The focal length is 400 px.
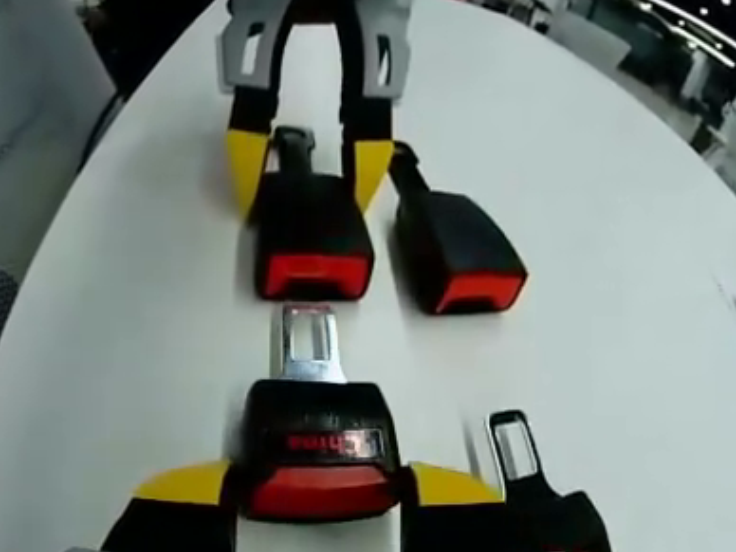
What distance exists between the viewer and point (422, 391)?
0.171 metres

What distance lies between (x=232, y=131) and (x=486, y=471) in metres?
0.197

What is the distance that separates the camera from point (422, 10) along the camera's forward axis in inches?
32.85

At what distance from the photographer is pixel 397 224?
23.4 centimetres

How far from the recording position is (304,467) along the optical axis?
0.106 meters

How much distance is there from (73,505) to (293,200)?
0.165 m

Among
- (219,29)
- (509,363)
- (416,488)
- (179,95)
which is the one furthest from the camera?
(219,29)

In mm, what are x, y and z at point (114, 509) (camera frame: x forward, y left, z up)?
(105, 86, -85)

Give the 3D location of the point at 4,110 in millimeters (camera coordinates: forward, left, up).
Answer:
(190, 266, 127)

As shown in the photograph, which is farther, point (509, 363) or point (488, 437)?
point (509, 363)

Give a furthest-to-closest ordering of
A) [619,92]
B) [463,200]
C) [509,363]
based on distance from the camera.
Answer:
[619,92]
[463,200]
[509,363]

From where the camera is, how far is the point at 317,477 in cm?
10.6

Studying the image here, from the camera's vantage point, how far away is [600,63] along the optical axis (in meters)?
1.197

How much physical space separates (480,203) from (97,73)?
0.337 meters

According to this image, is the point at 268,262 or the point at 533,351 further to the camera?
the point at 533,351

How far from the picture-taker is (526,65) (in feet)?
2.200

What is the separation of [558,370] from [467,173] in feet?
0.559

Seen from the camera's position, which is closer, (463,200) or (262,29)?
(262,29)

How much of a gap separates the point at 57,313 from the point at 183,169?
0.125 metres

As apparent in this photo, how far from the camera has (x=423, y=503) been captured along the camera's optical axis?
84 mm

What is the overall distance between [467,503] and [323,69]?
42.4cm

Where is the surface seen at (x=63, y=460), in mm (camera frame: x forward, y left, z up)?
(108, 112, -72)

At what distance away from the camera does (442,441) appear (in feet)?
0.518
